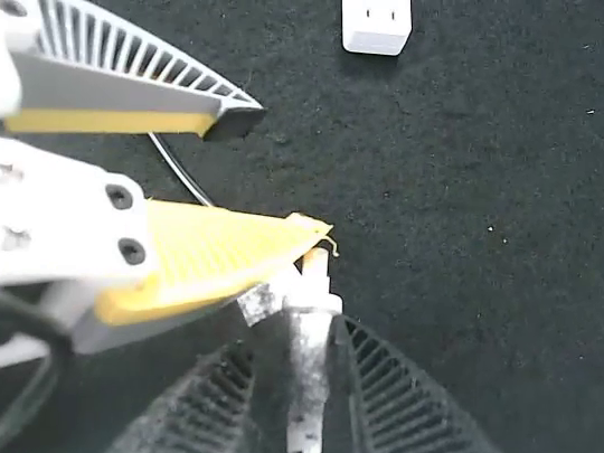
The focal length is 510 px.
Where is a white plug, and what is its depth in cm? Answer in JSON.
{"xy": [375, 25], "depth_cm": 22.7}
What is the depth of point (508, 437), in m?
0.226
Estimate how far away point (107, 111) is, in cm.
10.9
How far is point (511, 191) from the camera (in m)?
0.247
